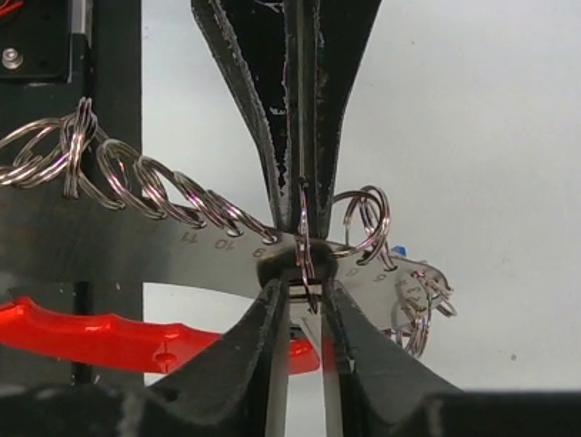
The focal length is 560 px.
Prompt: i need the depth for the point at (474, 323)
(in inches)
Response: 15.2in.

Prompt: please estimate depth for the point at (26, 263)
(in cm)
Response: 15.3cm.

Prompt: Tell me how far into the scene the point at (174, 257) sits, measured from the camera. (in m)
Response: 0.159m.

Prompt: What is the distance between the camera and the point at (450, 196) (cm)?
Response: 41.7cm.

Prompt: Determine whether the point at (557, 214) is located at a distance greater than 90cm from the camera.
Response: Nope.

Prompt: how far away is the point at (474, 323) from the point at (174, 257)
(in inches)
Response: 11.3in.

